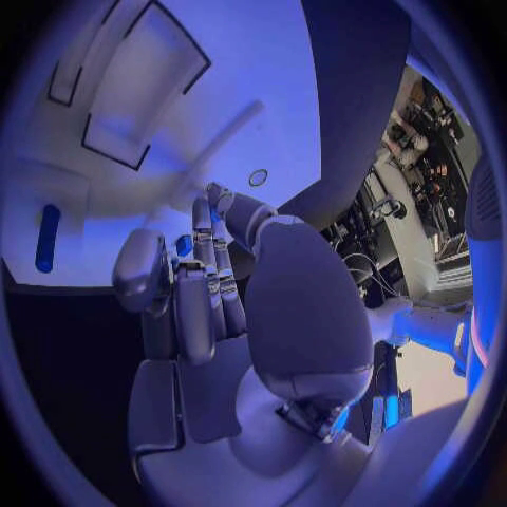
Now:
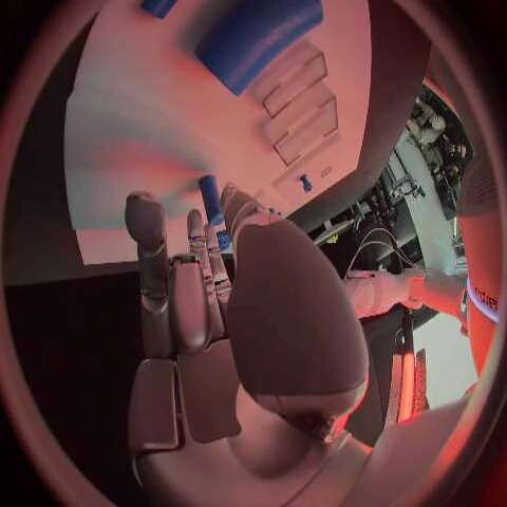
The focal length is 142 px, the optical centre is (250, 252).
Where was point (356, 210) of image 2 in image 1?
[334, 232]
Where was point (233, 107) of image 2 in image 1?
out of view
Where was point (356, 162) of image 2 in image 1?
[319, 169]
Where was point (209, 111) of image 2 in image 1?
out of view
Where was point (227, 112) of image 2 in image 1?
out of view
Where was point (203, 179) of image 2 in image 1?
[50, 209]
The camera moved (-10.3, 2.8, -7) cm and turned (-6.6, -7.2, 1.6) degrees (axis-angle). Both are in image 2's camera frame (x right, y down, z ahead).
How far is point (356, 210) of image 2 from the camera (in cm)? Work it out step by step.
In image 1: (334, 232)
Lens distortion: too large to triangulate
Depth: about 113.5 cm
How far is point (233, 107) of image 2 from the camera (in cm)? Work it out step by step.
In image 1: out of view, so can't triangulate
Depth: about 8.6 cm
